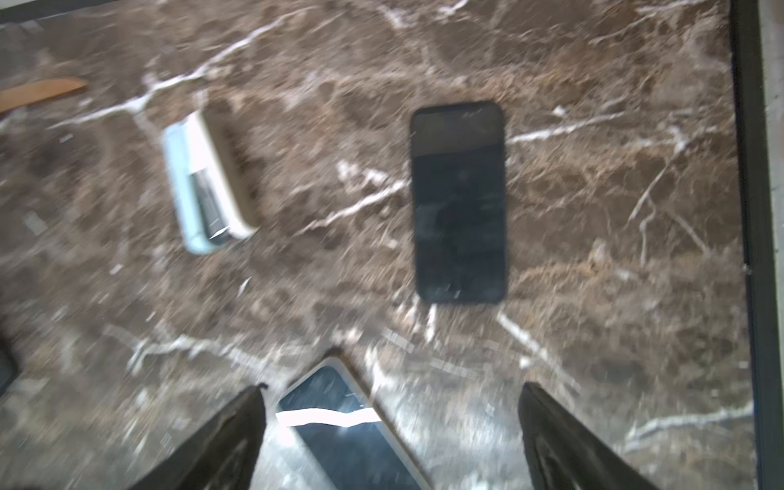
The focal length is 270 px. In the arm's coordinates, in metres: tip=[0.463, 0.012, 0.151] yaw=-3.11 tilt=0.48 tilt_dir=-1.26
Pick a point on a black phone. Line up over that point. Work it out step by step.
Black phone: pixel (459, 204)
Spot straight below the gripper: (412, 305)
Gap right in the image ≈ 0.038 m
Gap up in the image ≈ 0.078 m
Image right, in the arm's axes = (cos(yaw), sin(yaw)) = (cos(-3.11), sin(-3.11)) = (-1.000, -0.032)
Image up, in the arm's axes = (-sin(yaw), cos(yaw)) = (0.032, -1.000)
Move = gap right * image right + gap up * image up = 0.038 * (-1.000, -0.032) + 0.078 * (0.032, -1.000) = (-0.036, -0.079) m
Goal = tip + move = (0.463, 0.012) + (-0.036, -0.079) = (0.427, -0.067) m
Distance to move = sqrt((-0.036)^2 + (-0.079)^2) = 0.087 m
Lined up already (within 0.02 m)? 0.087 >= 0.02, so no
